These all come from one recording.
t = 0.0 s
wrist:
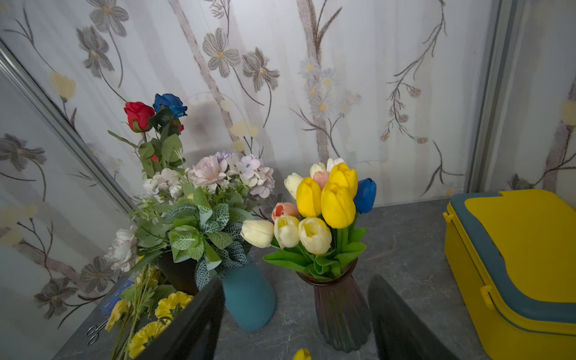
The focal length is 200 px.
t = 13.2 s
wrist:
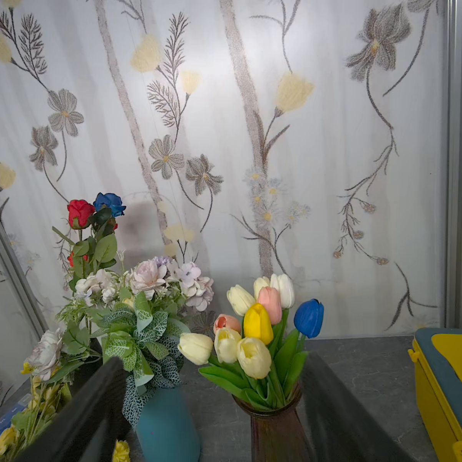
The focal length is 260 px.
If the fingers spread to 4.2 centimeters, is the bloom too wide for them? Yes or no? No
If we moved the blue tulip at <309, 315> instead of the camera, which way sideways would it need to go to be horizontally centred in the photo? left
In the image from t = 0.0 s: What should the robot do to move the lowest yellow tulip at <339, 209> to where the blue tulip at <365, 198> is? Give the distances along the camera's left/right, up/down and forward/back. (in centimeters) right 4.5, up 0.5, forward 5.3
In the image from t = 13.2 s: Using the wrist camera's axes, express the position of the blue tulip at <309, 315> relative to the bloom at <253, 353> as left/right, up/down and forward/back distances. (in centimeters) right 7.9, up 1.9, forward 5.6
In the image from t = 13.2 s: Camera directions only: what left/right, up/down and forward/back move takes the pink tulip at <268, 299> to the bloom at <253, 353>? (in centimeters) left 3.2, down 3.3, back 7.1
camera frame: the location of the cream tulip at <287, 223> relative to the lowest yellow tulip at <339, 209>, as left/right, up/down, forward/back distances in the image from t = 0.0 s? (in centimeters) left 5.3, down 1.8, forward 2.2
